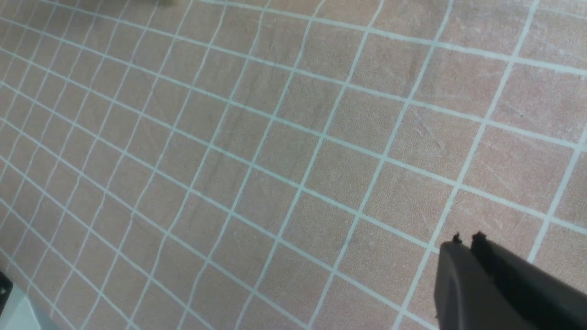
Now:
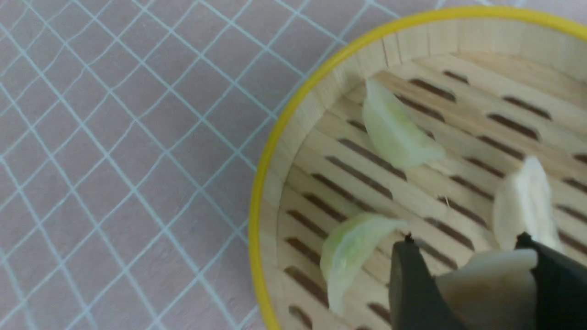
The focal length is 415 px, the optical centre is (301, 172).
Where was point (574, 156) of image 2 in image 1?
out of view
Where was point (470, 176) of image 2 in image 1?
out of view
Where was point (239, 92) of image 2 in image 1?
out of view
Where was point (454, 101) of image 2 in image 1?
out of view
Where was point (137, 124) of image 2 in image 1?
out of view
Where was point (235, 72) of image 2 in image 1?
out of view
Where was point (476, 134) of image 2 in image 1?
out of view
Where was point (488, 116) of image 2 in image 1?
out of view
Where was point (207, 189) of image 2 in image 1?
out of view
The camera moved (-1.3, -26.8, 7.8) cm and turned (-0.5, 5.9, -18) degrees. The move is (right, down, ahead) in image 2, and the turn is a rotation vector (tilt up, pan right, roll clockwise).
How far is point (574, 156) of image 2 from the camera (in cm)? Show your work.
Match in image 1: out of view, so can't triangulate
Depth by eye ≈ 24.4 cm
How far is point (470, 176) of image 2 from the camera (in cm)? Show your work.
Match in image 1: out of view, so can't triangulate
Depth by eye ≈ 25.6 cm
